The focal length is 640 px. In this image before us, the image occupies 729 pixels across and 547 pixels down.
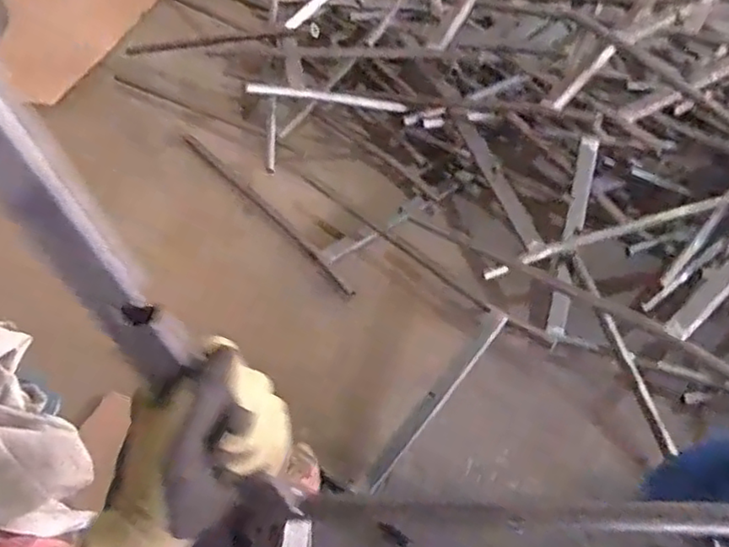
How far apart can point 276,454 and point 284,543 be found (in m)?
0.51

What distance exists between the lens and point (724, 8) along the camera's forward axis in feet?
5.48

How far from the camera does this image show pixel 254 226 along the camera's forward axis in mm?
1447

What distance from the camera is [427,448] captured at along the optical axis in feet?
3.41

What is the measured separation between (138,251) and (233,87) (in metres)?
0.49

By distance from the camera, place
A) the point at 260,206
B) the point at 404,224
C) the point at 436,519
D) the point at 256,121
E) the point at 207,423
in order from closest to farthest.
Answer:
1. the point at 207,423
2. the point at 436,519
3. the point at 404,224
4. the point at 260,206
5. the point at 256,121

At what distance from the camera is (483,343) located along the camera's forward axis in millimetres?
1097

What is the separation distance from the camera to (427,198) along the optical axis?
4.476ft

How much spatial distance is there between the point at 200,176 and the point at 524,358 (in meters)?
0.85

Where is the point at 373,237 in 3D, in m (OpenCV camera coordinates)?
(0.016, -0.067, 1.276)

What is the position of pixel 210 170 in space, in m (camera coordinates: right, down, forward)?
(-0.359, -0.233, 1.487)

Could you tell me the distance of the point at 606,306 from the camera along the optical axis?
44.33 inches

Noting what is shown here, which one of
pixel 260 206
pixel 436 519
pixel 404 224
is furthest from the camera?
pixel 260 206

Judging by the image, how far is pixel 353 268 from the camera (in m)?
1.30

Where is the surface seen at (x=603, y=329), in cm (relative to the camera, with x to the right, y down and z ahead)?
(40.6, 10.0, 110.6)

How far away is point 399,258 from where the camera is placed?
1277 millimetres

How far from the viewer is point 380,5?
155.6 cm

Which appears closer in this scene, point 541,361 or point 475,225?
point 541,361

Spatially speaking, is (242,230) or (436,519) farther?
(242,230)

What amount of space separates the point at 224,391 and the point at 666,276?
998 mm

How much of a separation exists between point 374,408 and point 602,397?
0.38 m

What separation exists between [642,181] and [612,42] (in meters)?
0.27

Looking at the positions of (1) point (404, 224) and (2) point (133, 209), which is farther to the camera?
(2) point (133, 209)
